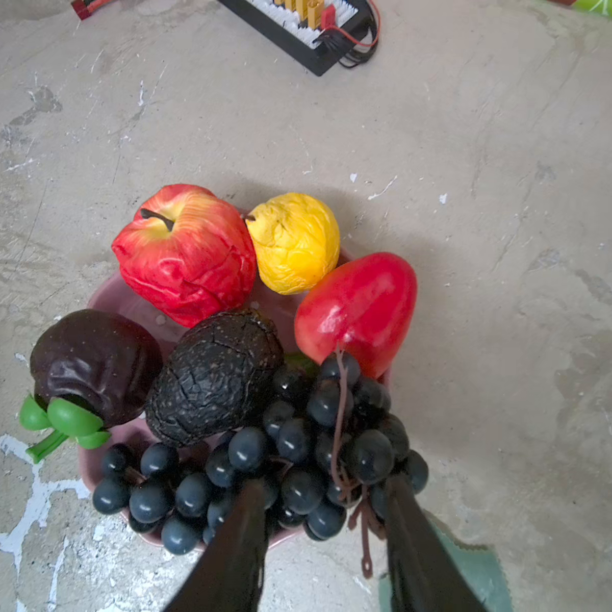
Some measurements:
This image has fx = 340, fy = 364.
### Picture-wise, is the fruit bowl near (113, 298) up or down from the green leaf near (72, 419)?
up

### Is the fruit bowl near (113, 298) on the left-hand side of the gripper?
yep

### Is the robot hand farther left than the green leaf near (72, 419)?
nope

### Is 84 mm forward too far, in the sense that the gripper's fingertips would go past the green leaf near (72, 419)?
yep

